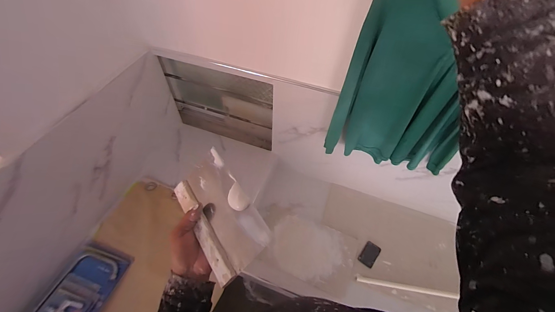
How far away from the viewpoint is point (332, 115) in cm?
104.7

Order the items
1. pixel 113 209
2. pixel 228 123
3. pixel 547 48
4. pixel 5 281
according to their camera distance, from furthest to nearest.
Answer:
pixel 228 123, pixel 113 209, pixel 5 281, pixel 547 48

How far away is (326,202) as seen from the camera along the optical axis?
141.6cm

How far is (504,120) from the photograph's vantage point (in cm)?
23.5

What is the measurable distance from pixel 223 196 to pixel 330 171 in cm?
104.0

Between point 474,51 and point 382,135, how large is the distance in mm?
812

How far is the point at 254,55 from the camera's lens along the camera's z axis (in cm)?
118.5

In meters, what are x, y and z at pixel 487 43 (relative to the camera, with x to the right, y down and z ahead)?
(0.192, -0.103, 0.231)

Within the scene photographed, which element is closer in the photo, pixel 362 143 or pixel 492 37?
pixel 492 37

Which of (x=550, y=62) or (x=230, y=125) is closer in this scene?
(x=550, y=62)

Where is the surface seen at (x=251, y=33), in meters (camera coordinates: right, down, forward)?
(-0.117, -0.545, 1.125)

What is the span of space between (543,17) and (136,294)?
148.5 centimetres

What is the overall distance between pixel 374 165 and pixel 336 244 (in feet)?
1.46

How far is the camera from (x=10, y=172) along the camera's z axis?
0.76 metres

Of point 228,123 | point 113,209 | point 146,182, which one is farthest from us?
point 228,123

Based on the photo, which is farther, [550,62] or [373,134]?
[373,134]

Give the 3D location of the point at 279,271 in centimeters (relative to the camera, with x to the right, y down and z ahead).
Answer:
(1.0, 56.4, 123.4)

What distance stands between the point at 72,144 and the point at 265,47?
845 mm

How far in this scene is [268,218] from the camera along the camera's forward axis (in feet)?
4.47

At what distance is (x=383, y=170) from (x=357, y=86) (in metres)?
0.60

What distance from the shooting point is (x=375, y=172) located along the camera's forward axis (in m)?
1.31

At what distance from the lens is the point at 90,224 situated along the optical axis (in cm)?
111.7

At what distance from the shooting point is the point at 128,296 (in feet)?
3.72
